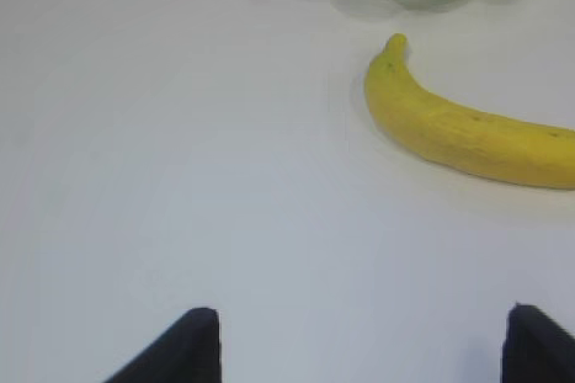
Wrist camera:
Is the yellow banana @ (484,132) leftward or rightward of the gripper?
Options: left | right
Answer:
right
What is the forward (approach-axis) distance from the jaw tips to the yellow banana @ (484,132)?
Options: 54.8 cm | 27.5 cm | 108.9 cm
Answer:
27.5 cm
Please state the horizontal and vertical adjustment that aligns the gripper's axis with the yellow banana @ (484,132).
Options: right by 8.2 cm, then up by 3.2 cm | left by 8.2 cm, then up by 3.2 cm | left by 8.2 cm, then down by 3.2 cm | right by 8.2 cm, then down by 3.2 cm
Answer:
right by 8.2 cm, then down by 3.2 cm
